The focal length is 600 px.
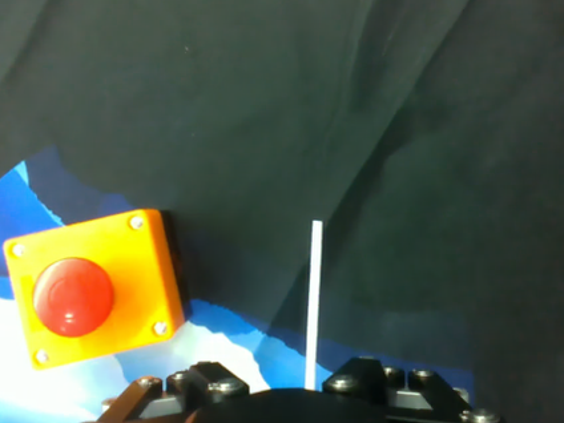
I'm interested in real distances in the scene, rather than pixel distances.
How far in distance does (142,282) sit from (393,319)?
0.522 feet

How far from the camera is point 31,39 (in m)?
0.39

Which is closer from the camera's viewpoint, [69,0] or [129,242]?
[129,242]

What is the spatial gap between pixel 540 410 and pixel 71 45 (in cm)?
37.6

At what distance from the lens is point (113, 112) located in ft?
1.26

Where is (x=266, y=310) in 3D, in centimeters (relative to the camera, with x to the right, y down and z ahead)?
(-1.0, 6.3, 38.3)

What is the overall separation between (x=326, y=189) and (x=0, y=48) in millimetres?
226

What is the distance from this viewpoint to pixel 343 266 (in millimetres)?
382

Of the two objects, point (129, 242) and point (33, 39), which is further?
point (33, 39)

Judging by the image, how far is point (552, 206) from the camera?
37.7 cm

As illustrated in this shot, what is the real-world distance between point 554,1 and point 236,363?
1.001 ft

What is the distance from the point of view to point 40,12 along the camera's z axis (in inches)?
15.18

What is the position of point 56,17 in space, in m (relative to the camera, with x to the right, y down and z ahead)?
(-0.143, -0.123, 0.385)

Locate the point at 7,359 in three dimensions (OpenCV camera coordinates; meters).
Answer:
(-0.173, 0.094, 0.388)

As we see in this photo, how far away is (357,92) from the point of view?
38.0 centimetres

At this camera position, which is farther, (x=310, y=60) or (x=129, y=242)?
(x=310, y=60)

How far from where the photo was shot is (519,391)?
0.38 meters

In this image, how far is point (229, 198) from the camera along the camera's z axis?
383 mm

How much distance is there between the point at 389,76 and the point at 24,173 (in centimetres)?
24.0

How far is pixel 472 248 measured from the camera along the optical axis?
1.243ft

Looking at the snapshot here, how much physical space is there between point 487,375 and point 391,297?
78 mm
